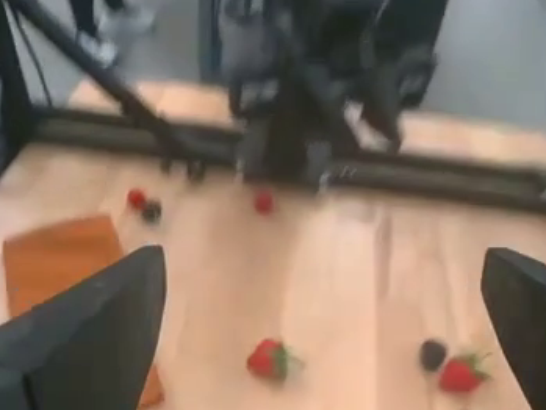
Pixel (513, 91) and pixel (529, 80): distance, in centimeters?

around 17.0 centimeters

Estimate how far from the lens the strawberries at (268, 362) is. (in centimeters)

around 45.4 centimeters

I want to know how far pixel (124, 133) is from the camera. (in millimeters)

around 687 millimeters

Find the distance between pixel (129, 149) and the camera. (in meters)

around 0.674 meters

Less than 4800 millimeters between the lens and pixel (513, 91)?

yes

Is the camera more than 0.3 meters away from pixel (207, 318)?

yes

